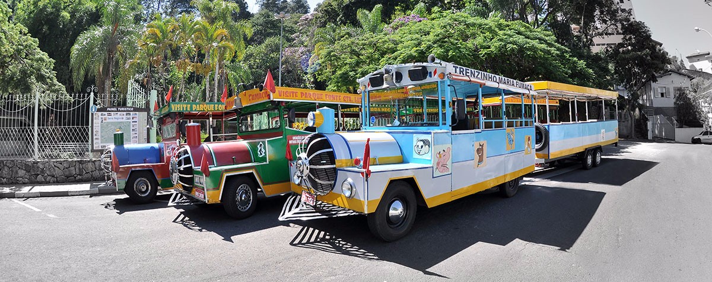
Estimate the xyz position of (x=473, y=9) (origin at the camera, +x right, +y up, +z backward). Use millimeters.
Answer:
(6918, 7737, -22141)

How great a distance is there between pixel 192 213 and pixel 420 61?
974 cm

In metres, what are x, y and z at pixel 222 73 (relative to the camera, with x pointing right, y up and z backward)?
(-9.47, 4.75, -26.69)

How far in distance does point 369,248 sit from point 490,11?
21.7m

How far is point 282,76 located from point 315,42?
446 inches

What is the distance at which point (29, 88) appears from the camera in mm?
14656

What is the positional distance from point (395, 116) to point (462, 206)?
2.29 m

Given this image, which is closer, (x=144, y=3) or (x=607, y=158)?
(x=607, y=158)

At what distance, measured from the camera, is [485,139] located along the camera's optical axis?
22.1 ft

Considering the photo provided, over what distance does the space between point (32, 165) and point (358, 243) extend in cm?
1150

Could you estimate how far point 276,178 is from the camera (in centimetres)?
722

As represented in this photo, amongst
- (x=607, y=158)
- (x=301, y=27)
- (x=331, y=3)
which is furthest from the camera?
(x=301, y=27)

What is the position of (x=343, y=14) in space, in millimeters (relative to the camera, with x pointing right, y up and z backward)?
(-1207, 11954, -35656)

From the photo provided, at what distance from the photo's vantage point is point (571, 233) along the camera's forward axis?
5.64 meters

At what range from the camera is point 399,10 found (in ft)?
98.2

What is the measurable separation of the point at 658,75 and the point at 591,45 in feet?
47.2

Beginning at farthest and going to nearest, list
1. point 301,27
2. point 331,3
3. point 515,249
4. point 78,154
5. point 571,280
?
point 301,27, point 331,3, point 78,154, point 515,249, point 571,280

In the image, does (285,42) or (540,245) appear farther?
(285,42)

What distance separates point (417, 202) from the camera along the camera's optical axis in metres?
5.67

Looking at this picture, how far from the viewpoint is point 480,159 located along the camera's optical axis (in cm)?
660

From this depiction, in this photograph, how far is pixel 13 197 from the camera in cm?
964

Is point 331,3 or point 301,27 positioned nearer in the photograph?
point 331,3

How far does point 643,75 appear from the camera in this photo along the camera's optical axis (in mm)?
31562
